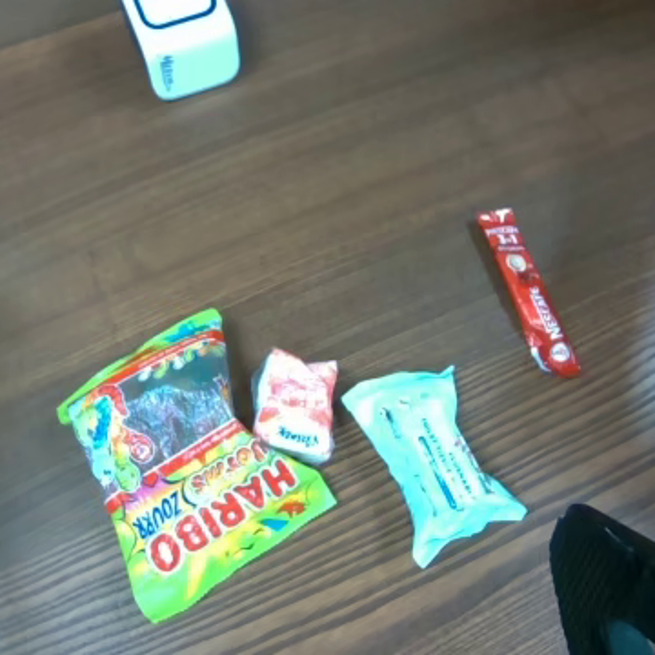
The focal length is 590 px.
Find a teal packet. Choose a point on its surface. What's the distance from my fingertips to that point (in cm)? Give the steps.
Where the fingertips would meet: at (256, 537), depth ≈ 9.5 cm
Teal packet: at (403, 403), depth ≈ 40.3 cm
Forward = object depth − fingertip depth = 40.3 − 9.5 = 30.8 cm
Right of the fingertips ≈ 9.7 cm
Down from the fingertips ≈ 1.7 cm
Total distance = √(forward² + right² + down²) = √(30.8² + 9.7² + 1.7²) = 32.3 cm
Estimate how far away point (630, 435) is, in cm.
42.3
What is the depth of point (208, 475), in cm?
38.6
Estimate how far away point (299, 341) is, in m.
0.463
